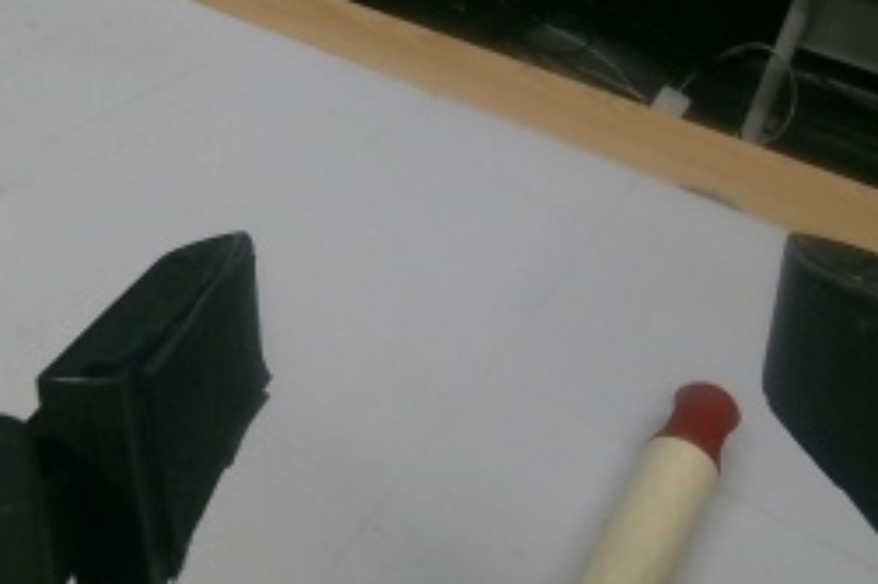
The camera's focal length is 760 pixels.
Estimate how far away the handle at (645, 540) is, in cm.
19.9
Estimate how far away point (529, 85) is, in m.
0.46
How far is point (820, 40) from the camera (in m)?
1.47
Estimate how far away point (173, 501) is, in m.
0.07
